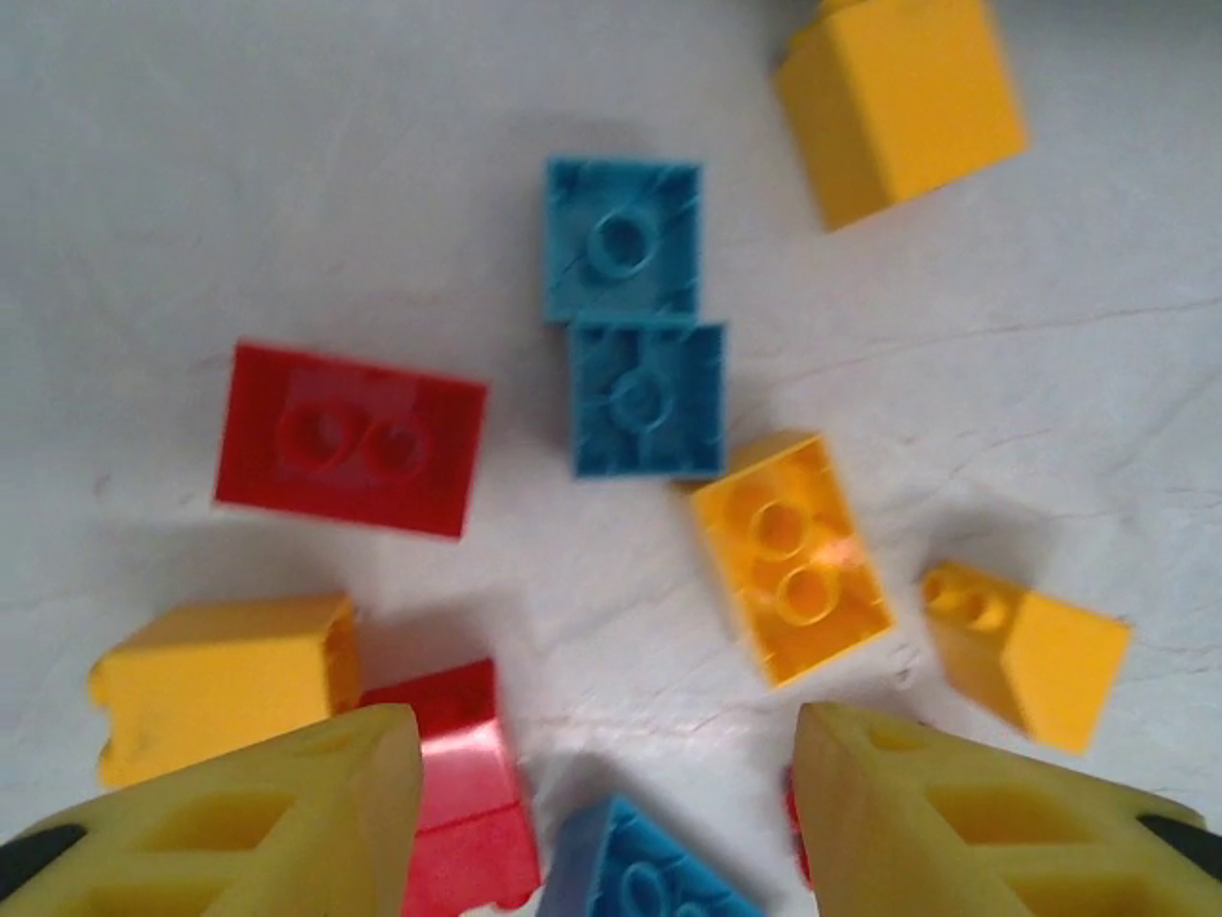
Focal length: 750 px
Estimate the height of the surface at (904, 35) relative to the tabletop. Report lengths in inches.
roughly 1.2 in

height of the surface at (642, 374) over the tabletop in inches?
roughly 0.6 in

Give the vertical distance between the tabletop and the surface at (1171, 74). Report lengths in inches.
roughly 0.0 in

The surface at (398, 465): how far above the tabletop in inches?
roughly 0.8 in

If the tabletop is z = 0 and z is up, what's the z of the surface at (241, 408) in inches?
roughly 0.9 in

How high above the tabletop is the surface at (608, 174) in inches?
roughly 0.8 in

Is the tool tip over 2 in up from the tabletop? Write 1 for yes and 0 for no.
1

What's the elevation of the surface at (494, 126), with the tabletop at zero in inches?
roughly 0.0 in

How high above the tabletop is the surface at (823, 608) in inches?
roughly 0.9 in

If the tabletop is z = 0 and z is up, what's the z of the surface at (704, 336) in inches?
roughly 0.7 in

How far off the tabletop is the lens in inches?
roughly 6.8 in

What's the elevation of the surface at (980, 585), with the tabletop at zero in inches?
roughly 0.7 in

